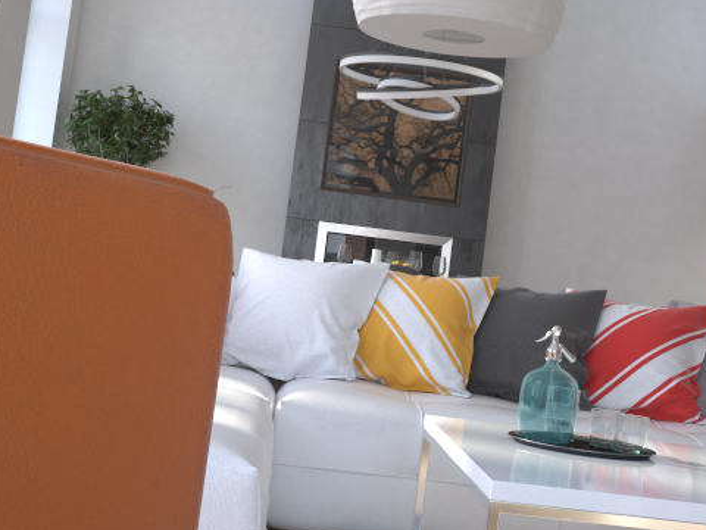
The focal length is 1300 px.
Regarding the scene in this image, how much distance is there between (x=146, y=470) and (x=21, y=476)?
0.11 metres

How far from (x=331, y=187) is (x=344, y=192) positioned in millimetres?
104

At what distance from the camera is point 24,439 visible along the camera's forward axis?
71 cm

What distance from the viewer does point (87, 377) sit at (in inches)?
29.7

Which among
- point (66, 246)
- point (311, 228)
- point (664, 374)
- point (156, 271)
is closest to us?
point (66, 246)

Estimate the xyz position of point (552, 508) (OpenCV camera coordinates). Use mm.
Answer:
(337, 410, 2216)

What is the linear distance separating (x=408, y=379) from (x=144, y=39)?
6.36 m

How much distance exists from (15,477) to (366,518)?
9.91ft

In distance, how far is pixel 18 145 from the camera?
2.39ft

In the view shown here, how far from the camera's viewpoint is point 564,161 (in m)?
10.1

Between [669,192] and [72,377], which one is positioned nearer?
[72,377]

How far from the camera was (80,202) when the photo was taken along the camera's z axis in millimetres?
755

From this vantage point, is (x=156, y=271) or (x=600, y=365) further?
(x=600, y=365)

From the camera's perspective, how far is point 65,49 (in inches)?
375

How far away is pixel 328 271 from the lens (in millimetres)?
4405

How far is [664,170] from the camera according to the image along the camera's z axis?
1018 cm

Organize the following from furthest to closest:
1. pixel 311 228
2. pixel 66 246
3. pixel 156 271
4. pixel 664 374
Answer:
1. pixel 311 228
2. pixel 664 374
3. pixel 156 271
4. pixel 66 246

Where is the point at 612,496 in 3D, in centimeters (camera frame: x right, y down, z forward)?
(44, 39, 222)

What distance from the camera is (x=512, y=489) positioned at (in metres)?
2.21

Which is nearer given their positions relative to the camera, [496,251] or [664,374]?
[664,374]

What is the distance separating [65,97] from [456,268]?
126 inches

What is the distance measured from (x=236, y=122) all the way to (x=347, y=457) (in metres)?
6.64

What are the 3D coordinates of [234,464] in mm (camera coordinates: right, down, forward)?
(-208, 350, 2332)
